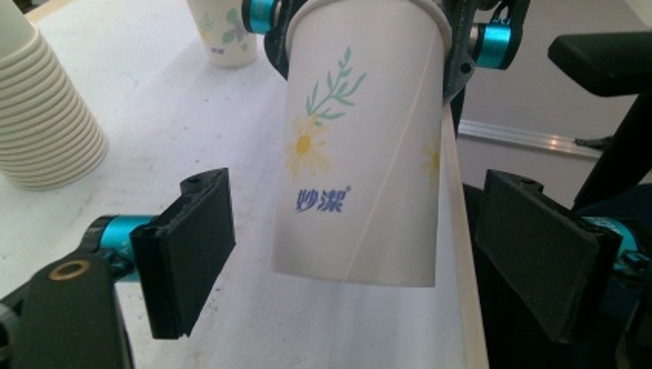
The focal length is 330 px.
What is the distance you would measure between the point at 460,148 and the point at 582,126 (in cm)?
48.7

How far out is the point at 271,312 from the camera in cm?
19.2

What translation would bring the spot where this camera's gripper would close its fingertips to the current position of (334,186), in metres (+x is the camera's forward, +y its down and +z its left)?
(-0.026, -0.007, 0.007)

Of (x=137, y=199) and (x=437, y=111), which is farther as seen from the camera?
(x=137, y=199)

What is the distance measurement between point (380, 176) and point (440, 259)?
0.495 feet

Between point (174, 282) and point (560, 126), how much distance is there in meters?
1.44

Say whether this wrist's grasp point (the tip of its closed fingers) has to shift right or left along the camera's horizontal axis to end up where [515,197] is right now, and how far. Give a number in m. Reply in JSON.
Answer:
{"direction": "right", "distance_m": 0.040}

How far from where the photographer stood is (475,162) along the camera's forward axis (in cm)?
107.2

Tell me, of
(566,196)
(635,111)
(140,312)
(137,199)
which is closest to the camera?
(140,312)

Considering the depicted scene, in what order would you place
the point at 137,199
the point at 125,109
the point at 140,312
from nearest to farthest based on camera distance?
the point at 140,312 < the point at 137,199 < the point at 125,109

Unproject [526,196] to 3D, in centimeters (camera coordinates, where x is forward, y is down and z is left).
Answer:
(8.3, 0.3, -5.0)

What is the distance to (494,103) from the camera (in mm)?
1272

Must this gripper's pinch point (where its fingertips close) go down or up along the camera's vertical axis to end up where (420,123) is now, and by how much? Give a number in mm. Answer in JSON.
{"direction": "up", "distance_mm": 24}

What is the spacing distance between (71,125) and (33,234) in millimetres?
79

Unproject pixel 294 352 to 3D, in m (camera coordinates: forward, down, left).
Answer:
(0.179, 0.091, 0.017)

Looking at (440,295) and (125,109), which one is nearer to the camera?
(440,295)

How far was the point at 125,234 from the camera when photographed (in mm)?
76

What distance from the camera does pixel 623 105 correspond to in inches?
50.28

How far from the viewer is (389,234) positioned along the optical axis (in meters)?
0.09

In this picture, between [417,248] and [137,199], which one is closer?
[417,248]

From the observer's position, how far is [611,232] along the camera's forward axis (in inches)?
2.56

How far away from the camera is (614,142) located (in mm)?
401

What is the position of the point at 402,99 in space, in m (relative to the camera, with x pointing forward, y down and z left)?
(0.092, -0.024, -0.021)

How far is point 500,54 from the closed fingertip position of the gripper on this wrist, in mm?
77

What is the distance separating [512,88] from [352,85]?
1.50 metres

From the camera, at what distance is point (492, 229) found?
97mm

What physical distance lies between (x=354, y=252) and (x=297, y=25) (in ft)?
0.25
